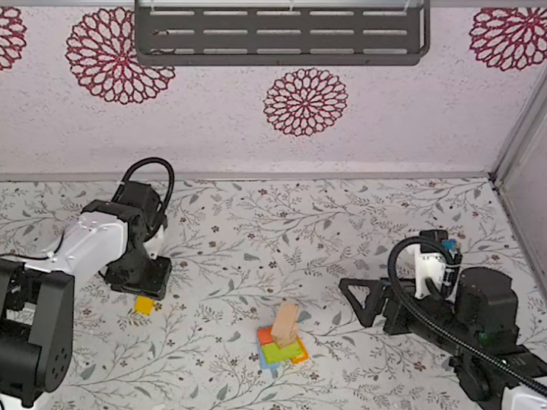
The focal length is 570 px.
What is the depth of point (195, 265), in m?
1.090
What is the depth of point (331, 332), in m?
1.001
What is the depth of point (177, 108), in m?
1.153
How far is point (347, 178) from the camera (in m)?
1.265
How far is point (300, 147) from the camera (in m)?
1.250
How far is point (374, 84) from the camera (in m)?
1.119
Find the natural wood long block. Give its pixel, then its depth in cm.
(284, 328), 89.0 cm
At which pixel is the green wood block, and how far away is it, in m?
(274, 354), 0.947 m
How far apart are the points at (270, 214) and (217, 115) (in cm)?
23.1
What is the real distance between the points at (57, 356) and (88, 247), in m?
0.139
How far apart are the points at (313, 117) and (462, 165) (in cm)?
37.3
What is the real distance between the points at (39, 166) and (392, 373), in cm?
84.2
